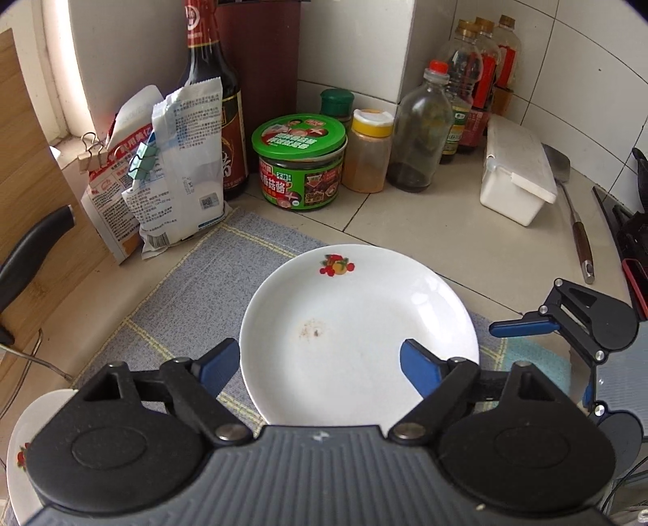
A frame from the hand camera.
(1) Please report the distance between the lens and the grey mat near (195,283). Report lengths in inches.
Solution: It's about 10.5 inches away.
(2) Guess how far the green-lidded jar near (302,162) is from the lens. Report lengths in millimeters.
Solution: Approximately 282 millimeters.
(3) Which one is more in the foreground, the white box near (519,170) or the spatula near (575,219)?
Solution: The white box, it seems.
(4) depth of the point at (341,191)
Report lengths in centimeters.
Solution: Maybe 36.3 centimeters.
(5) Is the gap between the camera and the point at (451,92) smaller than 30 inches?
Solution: yes
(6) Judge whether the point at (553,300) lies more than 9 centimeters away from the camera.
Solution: yes
